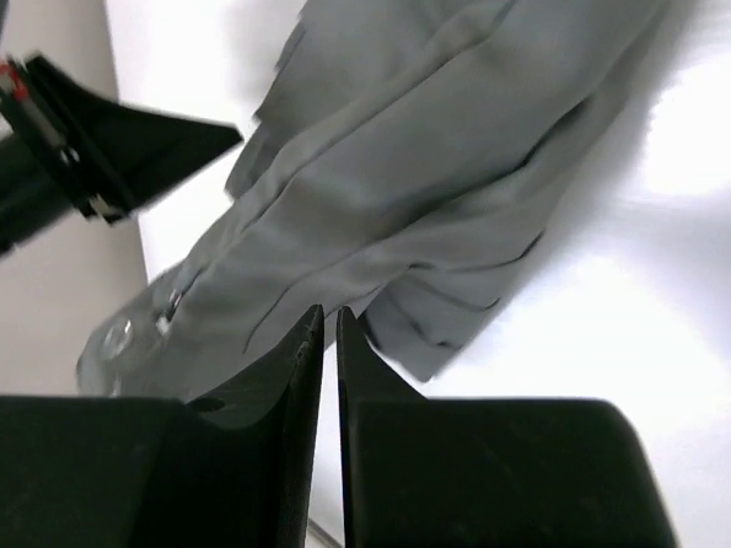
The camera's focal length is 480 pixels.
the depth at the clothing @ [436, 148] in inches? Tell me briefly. Maybe 8.1 inches.
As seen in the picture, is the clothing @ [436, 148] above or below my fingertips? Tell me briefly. The clothing @ [436, 148] appears above the fingertips in the picture.
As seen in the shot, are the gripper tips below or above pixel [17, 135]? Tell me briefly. In the shot, the gripper tips are below pixel [17, 135].
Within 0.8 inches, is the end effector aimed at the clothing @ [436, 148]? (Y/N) N
